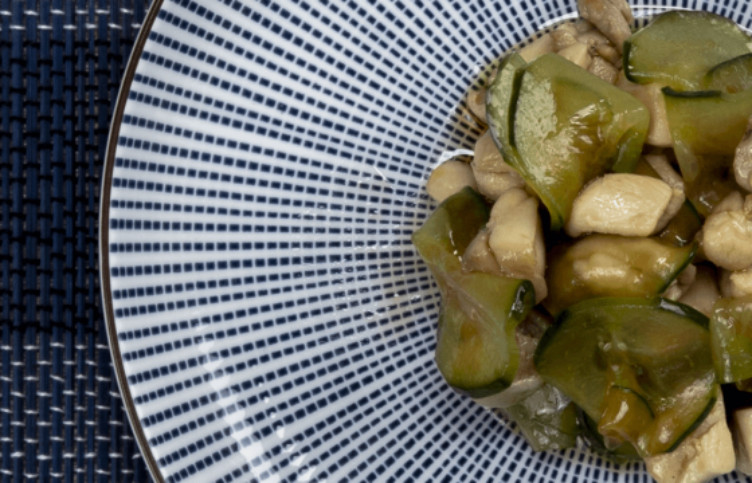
Lengthwise, the green cucumber slice near (472, 301) comes in at around 4.6 cm.
Width-wise, the white chicken piece near (621, 205) comes in at 1.4 cm.
The real width of the green cucumber slice near (472, 301) is roughly 2.2 cm.
The real-world length of the white chicken piece near (621, 205) comes to approximately 2.3 cm.
